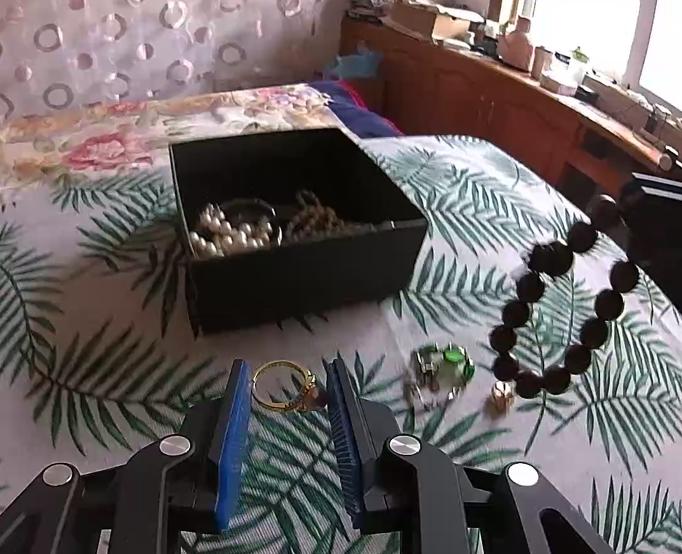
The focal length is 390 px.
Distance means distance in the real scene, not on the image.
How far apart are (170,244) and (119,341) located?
84 millimetres

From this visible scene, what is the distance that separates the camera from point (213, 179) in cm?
26.0

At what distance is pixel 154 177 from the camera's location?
12.01 inches

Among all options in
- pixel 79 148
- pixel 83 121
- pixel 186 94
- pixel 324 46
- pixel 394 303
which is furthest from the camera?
pixel 324 46

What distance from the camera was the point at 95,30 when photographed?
1307 millimetres

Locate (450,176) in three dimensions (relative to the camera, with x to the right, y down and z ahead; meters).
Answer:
(0.114, -0.102, 0.381)

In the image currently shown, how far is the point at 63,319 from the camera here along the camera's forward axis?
0.186 meters

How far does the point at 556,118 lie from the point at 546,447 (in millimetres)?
1310

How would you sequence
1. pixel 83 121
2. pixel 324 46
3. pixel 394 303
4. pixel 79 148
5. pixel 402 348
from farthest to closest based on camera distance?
pixel 324 46
pixel 83 121
pixel 79 148
pixel 394 303
pixel 402 348

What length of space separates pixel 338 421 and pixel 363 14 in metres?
2.291

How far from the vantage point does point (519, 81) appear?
1201 millimetres

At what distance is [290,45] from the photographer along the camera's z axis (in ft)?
6.127

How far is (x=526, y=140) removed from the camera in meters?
1.267

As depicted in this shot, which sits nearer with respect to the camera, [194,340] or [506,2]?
[194,340]

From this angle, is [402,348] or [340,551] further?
[402,348]

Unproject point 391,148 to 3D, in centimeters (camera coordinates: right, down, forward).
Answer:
(5.7, -13.8, 40.6)

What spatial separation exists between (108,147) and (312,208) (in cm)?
94.9

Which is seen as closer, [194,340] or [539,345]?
[194,340]

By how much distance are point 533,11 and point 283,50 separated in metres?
1.390

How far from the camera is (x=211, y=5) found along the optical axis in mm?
1534

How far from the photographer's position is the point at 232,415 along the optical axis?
0.290 feet

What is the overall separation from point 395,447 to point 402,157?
14.05 inches

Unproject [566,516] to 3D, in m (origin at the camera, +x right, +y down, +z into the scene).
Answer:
(0.045, 0.045, 0.056)
